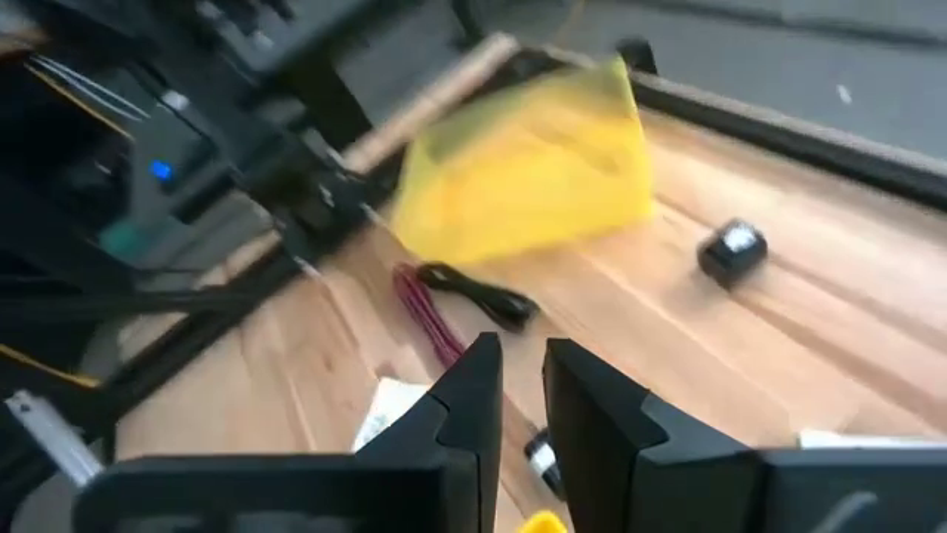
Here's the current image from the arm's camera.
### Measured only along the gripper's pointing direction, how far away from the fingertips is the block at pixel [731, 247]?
roughly 252 millimetres

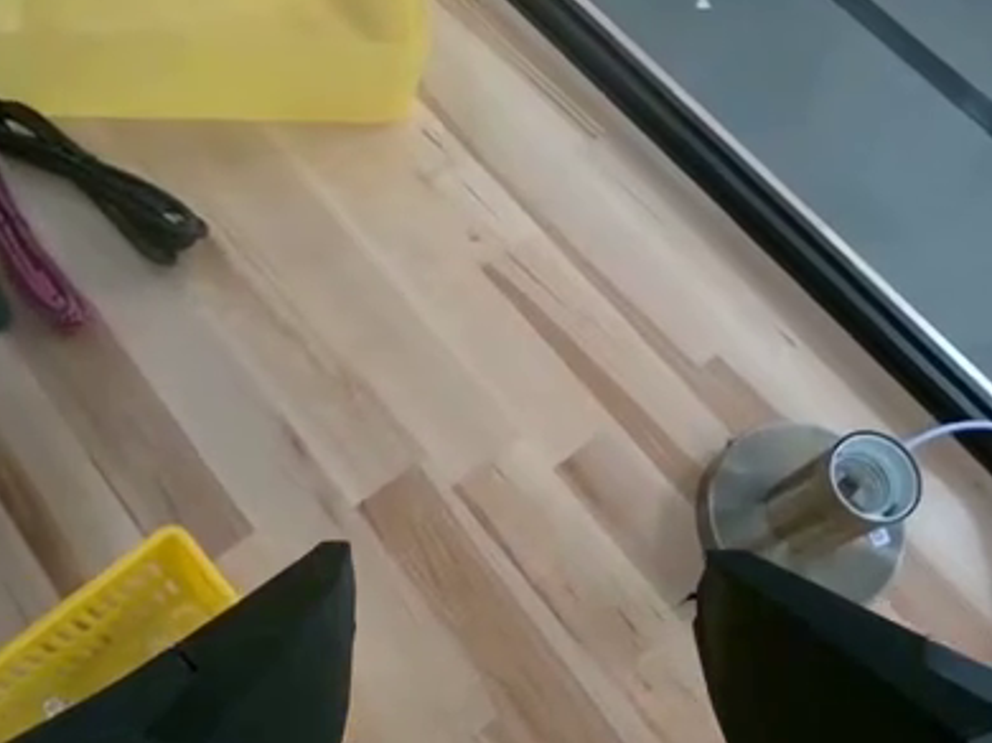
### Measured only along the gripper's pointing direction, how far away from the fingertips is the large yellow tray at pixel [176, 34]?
roughly 384 millimetres

